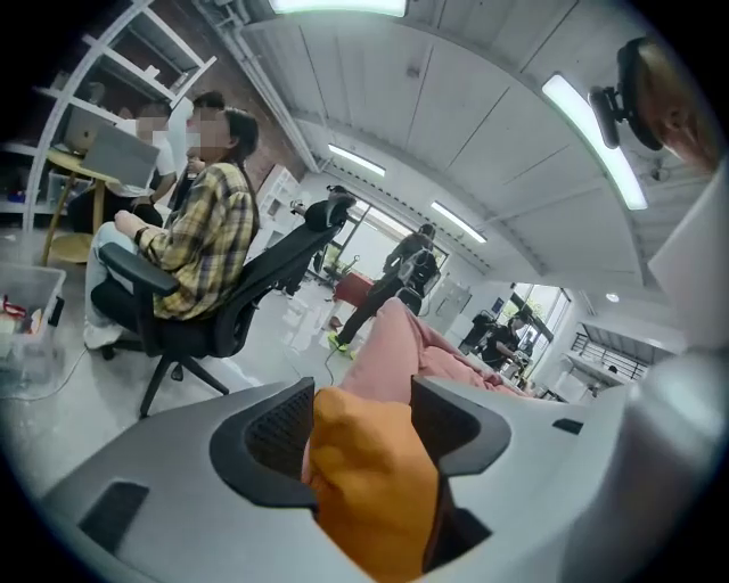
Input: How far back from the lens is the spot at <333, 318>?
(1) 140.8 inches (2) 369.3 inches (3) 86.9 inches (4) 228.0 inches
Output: (3) 86.9 inches
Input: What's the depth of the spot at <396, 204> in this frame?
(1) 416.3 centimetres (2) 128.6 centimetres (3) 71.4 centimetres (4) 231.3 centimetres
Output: (1) 416.3 centimetres
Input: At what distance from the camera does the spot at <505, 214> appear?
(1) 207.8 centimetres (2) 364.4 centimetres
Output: (1) 207.8 centimetres
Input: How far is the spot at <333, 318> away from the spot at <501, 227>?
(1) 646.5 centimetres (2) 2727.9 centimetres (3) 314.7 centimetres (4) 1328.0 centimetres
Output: (3) 314.7 centimetres
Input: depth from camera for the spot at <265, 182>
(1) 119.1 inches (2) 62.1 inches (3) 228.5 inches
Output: (1) 119.1 inches
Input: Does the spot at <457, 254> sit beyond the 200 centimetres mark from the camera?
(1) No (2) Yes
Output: (2) Yes
